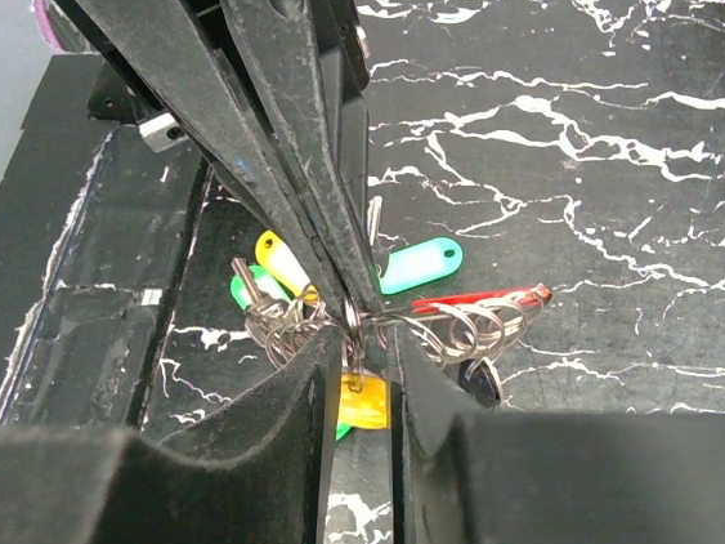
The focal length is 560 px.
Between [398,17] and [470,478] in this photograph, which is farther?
[398,17]

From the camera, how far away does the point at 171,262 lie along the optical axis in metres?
0.307

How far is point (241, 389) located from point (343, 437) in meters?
0.055

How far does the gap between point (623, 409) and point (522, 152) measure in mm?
147

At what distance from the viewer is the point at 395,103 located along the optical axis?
336 mm

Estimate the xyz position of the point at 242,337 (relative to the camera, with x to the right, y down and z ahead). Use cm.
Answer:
(-5.9, 3.2, 28.2)

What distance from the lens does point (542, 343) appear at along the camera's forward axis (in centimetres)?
26.2

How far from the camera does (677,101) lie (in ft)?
1.032

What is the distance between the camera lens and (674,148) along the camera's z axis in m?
0.301

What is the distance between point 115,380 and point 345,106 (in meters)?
0.188

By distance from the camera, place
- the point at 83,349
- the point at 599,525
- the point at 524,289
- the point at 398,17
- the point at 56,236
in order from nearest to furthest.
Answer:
1. the point at 599,525
2. the point at 524,289
3. the point at 83,349
4. the point at 56,236
5. the point at 398,17

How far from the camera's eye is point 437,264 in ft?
0.916

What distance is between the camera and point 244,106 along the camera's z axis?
5.20 inches

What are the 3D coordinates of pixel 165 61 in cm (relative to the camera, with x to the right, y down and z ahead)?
(-4.4, -4.7, 12.5)

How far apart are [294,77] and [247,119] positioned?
1.5 centimetres

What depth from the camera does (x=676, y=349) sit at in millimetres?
254

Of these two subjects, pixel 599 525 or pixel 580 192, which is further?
pixel 580 192

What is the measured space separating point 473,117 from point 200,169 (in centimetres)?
16.3

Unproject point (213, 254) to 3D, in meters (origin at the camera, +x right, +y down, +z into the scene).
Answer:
(-0.080, -0.009, 0.305)

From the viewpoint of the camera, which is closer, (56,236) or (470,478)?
(470,478)

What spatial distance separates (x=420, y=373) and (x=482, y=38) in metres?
0.306

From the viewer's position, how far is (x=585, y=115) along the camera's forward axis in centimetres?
31.7

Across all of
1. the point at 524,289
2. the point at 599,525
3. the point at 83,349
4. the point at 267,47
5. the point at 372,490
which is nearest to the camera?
the point at 599,525
